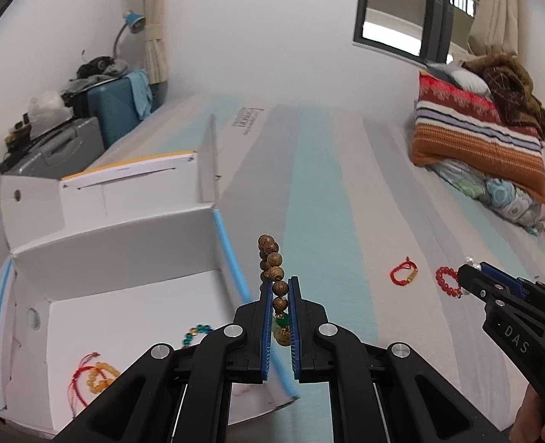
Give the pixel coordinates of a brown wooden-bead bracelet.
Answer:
(271,263)

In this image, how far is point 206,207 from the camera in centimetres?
27.8

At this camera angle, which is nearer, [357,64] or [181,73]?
[357,64]

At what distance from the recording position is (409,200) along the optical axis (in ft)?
1.943

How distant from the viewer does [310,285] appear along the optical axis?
0.344 metres

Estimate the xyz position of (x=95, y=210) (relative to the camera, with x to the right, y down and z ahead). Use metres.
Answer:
(-0.385, -0.027, 0.401)

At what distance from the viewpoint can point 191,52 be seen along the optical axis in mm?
939

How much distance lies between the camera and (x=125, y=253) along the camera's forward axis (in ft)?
0.869

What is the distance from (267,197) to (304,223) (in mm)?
110

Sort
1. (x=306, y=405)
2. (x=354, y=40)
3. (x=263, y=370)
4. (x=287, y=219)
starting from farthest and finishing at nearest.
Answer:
(x=354, y=40) → (x=287, y=219) → (x=306, y=405) → (x=263, y=370)

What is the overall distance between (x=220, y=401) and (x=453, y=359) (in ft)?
1.290

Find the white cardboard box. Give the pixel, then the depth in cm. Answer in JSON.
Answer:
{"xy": [136, 285], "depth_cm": 30.5}

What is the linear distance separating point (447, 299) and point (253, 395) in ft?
1.210

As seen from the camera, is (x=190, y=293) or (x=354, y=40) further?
(x=354, y=40)

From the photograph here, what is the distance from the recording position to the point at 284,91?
1059 mm

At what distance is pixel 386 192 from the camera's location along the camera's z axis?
61.1 centimetres

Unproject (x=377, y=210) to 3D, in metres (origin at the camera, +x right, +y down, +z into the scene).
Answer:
(0.256, -0.029, 0.531)

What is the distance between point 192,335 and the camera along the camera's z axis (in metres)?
0.265

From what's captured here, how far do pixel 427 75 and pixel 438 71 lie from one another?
168mm
